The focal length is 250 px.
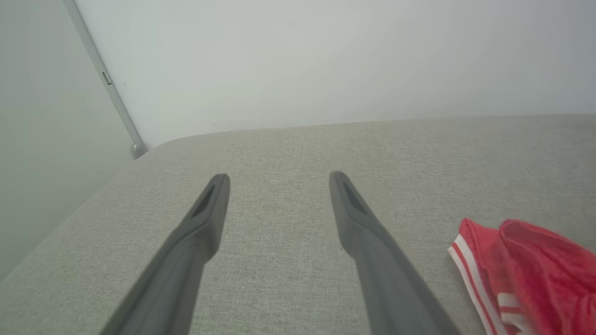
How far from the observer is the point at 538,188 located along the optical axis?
0.254m

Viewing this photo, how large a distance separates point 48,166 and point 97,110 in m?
0.204

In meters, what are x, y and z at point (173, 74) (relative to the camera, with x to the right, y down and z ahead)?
(-0.347, -0.261, 0.685)

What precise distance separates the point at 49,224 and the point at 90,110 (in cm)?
31.5

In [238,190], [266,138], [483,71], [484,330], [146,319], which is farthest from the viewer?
[483,71]

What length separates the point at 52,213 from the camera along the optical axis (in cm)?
58.0

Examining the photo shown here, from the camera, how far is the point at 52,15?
55.6 centimetres

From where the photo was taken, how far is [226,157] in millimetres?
401

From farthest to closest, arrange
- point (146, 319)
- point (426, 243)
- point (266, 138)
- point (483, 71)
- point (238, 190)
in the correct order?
point (483, 71) > point (266, 138) > point (238, 190) > point (426, 243) > point (146, 319)

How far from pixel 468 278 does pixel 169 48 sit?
2.509 feet

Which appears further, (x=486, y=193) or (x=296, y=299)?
(x=486, y=193)

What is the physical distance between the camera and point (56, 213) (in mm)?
590

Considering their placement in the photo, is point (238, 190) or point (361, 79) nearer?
point (238, 190)

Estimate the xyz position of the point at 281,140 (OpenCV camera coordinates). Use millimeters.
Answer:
(-27, -46, 433)

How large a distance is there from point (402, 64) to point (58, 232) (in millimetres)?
698

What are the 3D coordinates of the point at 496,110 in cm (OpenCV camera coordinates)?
(47.7, -13.8, 59.6)

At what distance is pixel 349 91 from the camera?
0.631 metres

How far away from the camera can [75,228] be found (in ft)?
1.032

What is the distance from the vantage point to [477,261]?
17.7 centimetres

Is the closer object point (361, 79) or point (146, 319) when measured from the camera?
point (146, 319)

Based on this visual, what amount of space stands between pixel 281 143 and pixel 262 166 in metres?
0.078

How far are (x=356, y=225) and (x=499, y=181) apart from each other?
0.276 metres

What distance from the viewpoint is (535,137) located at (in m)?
0.336
